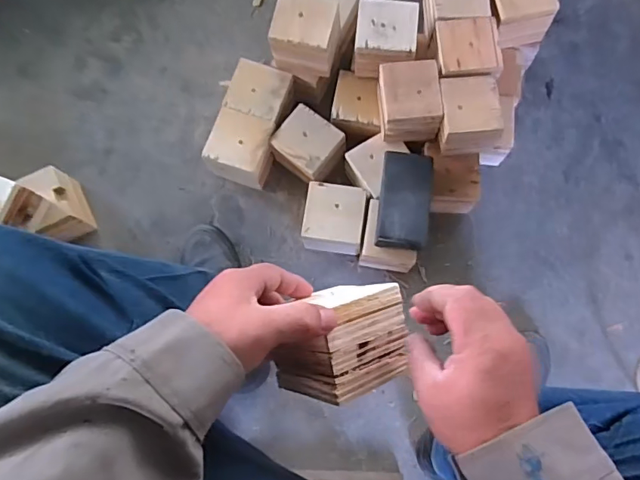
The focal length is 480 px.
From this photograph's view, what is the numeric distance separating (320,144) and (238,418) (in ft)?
1.498

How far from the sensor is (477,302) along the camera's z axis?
0.332m

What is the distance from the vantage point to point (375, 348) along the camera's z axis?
397 millimetres

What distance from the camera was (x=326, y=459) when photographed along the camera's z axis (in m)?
0.753

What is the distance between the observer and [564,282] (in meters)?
0.795

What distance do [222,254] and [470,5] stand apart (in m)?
0.548

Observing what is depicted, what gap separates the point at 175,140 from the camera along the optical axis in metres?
0.920

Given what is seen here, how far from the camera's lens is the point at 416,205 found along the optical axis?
2.360 ft

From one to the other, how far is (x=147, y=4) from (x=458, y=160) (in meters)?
0.692

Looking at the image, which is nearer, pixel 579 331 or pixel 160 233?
pixel 579 331

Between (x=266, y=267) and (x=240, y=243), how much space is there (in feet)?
1.485

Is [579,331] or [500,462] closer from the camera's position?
[500,462]

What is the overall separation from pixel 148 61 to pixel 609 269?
3.015 feet

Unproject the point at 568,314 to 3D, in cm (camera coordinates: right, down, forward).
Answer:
(41.5, 12.4, 77.6)

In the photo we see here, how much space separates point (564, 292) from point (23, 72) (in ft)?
3.525

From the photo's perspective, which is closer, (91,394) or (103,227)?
(91,394)

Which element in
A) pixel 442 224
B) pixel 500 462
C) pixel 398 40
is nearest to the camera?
pixel 500 462

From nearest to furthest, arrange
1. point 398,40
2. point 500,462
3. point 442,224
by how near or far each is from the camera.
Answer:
point 500,462
point 398,40
point 442,224

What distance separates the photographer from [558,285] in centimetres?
79.4

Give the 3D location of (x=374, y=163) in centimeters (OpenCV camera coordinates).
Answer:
(8.8, -12.0, 77.4)

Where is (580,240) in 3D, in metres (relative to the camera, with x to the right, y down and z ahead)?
(0.455, 0.000, 0.817)

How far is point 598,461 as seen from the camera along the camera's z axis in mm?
298

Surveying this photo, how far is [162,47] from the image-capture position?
973 mm
